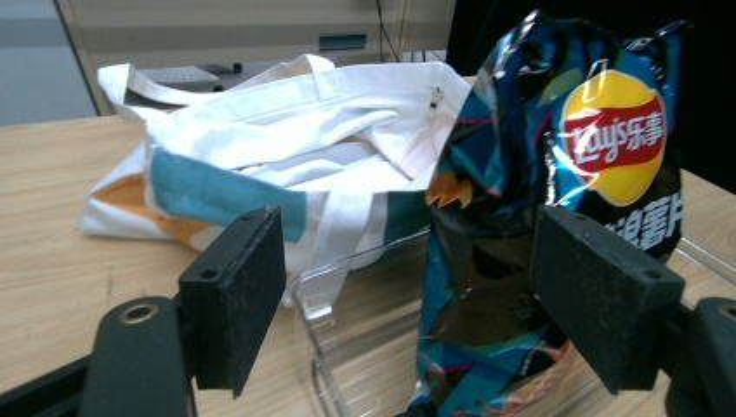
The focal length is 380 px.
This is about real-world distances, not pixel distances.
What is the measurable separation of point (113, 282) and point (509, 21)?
1.545 m

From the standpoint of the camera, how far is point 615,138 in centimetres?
14.8

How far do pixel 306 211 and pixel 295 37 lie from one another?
138.0cm

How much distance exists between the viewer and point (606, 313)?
0.073 meters

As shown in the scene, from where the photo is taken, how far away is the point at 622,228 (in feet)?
0.500

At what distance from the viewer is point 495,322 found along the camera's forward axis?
0.157m

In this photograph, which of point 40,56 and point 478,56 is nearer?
point 40,56

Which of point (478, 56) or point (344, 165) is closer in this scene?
point (344, 165)

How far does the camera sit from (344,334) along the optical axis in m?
0.253

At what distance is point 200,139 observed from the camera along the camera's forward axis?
32.5cm

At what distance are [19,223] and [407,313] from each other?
316 mm

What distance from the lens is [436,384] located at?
178mm

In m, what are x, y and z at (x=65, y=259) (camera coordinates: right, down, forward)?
(-0.224, 0.039, 0.276)

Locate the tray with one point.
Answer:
(348,287)

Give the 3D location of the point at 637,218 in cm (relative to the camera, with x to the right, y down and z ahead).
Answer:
(11.3, 0.4, 15.5)

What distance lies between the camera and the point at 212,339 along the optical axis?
0.068 meters

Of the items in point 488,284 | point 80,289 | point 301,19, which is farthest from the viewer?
point 301,19

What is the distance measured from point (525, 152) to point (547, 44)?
4.0cm
